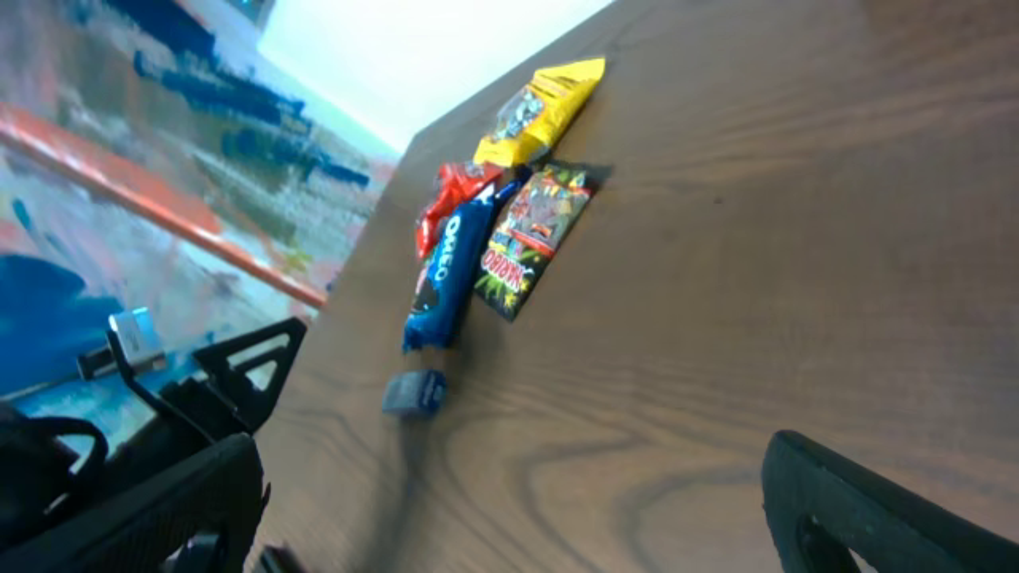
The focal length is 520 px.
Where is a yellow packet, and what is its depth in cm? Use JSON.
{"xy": [538, 110], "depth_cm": 54.8}
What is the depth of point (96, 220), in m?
1.009
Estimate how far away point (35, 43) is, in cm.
95.4
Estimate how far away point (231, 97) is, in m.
1.136
